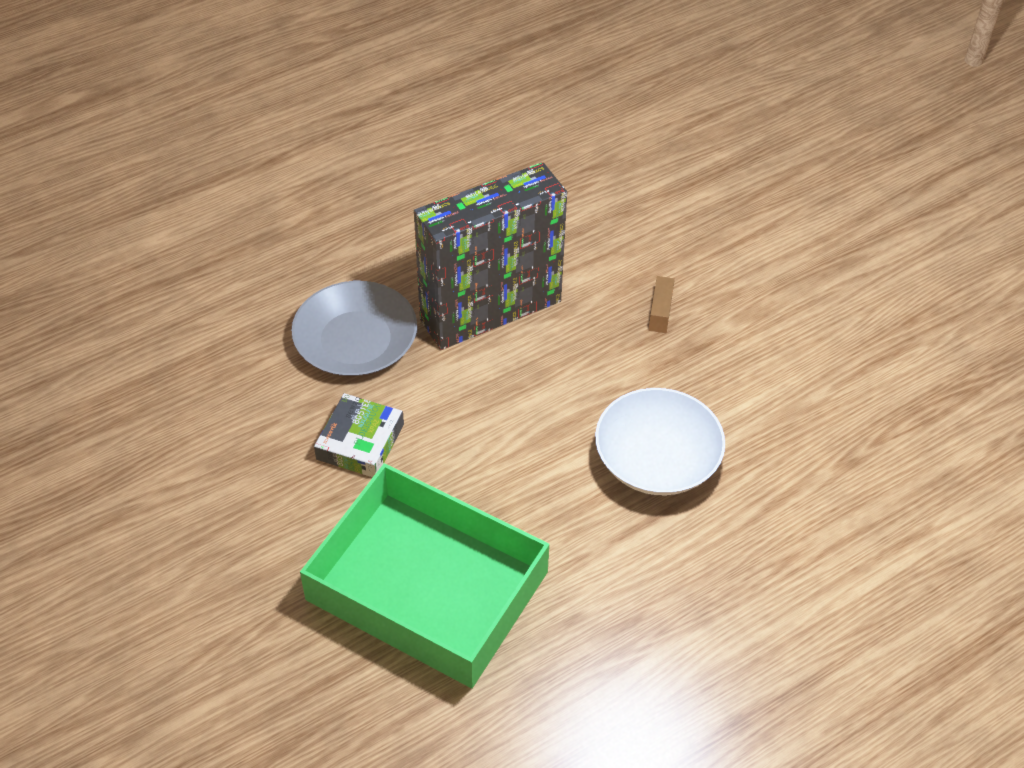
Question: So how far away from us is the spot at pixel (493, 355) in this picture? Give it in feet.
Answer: 6.0 ft.

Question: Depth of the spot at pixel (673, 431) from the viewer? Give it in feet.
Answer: 5.7 ft.

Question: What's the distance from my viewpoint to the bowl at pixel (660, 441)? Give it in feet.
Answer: 5.7 ft.

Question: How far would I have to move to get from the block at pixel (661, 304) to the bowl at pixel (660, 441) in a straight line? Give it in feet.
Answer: 0.6 ft.

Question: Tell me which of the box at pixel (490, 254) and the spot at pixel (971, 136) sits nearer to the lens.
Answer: The box at pixel (490, 254).

